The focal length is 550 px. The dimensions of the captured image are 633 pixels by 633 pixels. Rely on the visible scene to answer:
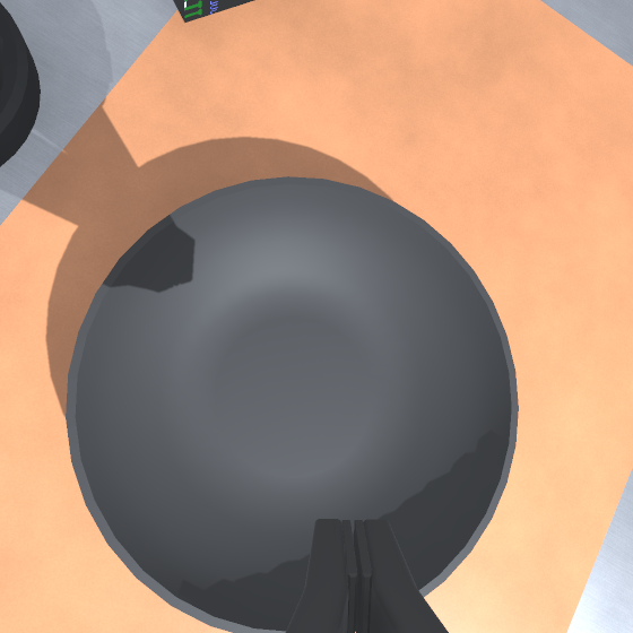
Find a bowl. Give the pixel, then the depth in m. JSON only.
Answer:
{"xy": [287, 396], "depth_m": 0.231}

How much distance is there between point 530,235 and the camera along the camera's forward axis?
273mm

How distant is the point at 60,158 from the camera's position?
0.764ft

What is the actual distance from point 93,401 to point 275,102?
0.514 feet

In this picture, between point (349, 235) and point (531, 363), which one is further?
point (531, 363)

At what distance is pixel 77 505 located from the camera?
0.694 feet

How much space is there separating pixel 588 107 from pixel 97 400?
281 mm

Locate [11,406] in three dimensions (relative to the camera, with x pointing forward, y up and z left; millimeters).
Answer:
(213, -35, 118)

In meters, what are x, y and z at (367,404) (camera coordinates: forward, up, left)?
(0.237, -0.038, -0.022)

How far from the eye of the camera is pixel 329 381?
0.773 ft

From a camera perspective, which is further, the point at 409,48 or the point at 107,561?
the point at 409,48

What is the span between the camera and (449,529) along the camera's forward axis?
0.210m

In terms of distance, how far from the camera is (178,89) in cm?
24.9

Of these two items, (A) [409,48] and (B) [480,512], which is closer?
(B) [480,512]

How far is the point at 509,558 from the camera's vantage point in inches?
9.54

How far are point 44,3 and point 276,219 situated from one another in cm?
14.5

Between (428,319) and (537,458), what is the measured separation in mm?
85

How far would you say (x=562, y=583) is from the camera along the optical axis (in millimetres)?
245
